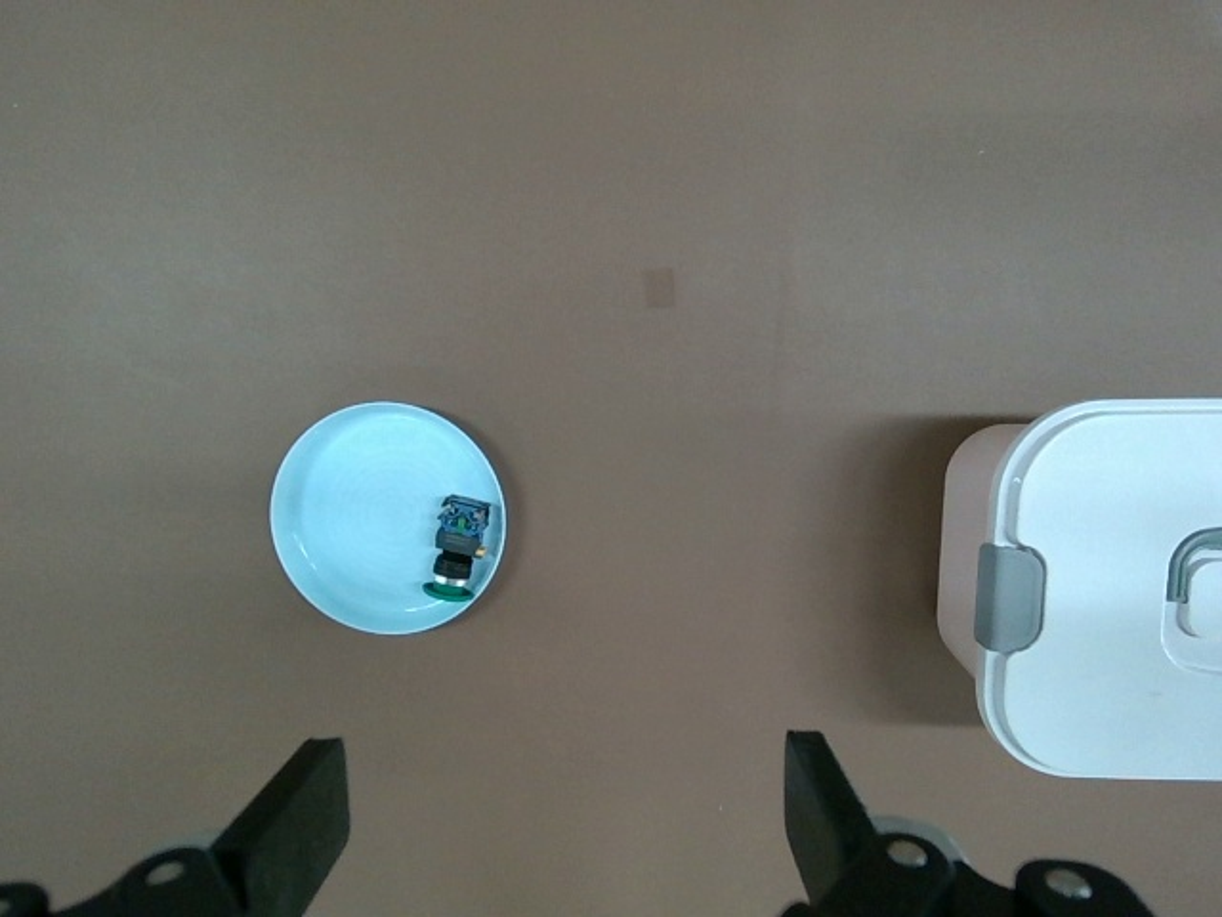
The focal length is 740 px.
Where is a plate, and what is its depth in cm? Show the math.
Location: (363, 486)
Endpoints: (272, 518), (505, 518)
Size in the image = 505 - 272 = 233 px
Real size ≈ 18.3 cm
Distance from the camera = focal length * real size / size in the image = 740 * 18.3 / 233 = 58.1 cm
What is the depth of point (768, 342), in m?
0.571
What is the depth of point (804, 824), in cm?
13.1
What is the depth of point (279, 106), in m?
0.554
